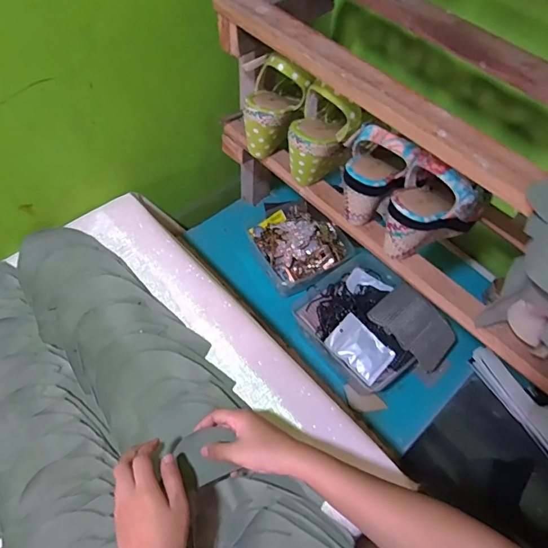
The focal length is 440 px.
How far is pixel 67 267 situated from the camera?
2.209 ft

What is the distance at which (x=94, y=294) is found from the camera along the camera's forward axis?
647 mm

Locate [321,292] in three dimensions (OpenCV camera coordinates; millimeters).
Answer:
(84, 33, 782)

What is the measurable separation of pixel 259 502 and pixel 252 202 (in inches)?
23.84

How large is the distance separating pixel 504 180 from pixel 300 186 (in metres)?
0.301

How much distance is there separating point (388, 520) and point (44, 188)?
0.616 metres

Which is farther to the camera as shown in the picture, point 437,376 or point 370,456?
point 437,376

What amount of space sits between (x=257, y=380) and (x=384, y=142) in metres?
0.343

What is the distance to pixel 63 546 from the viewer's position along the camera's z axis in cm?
47.8

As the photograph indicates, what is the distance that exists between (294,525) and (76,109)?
59.9 cm

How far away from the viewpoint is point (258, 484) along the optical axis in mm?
525

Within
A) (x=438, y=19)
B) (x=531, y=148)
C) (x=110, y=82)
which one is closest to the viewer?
(x=438, y=19)

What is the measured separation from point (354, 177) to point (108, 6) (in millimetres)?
369

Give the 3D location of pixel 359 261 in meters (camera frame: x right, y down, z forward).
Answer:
(0.159, -0.022, 0.814)

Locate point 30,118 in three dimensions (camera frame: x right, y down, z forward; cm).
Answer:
(-31.3, -20.0, 56.8)

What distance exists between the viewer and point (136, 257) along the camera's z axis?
685 mm

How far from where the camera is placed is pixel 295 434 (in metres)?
0.566

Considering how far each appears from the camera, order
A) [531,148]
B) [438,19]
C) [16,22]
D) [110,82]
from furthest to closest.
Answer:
[531,148] → [110,82] → [438,19] → [16,22]

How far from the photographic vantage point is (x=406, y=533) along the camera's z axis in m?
0.382

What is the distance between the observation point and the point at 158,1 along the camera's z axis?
58.2 cm

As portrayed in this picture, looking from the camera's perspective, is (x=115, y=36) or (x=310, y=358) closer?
(x=115, y=36)

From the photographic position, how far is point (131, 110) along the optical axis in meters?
0.678
